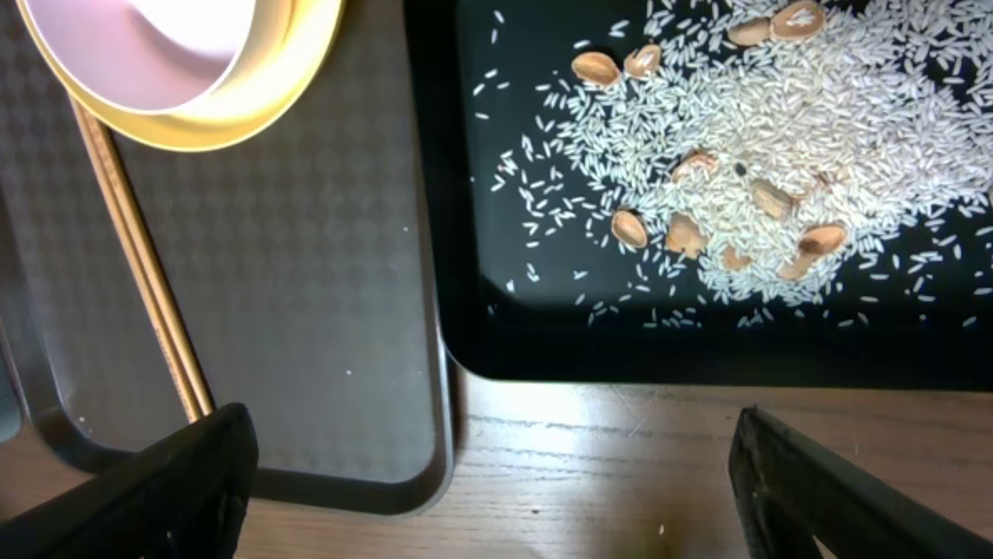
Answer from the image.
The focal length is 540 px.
Question: Where's the plate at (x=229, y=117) relative to the claw, left or right?
Answer: Left

Question: which way in the cam pic up or down so the jaws face the plate
Answer: Up

Question: lateral offset of the black tray at (x=527, y=338) from the gripper fingers? (Unit: m)
Answer: 0.019 metres right

